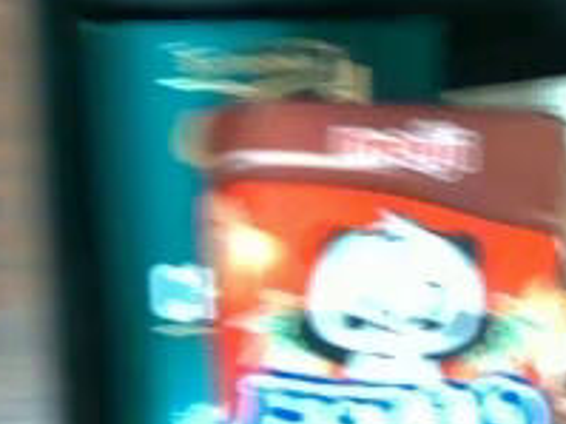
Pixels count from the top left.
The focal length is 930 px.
How far is the point at 112,254 located from the point at 527,175? Answer in centimetres. Return JSON. Answer: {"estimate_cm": 9.7}
Please tell me the depth of the point at 197,206 as seen from the camera. Answer in centimetres. Return JSON. Answer: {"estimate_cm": 22.1}
Is the point at 112,254 nearer the camera than the point at 527,175, or is it the reverse? Return JSON. Answer: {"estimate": "point at 527,175"}
Does the point at 129,27 fall at a range of less than 12 cm from the camera? Return JSON. Answer: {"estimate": false}
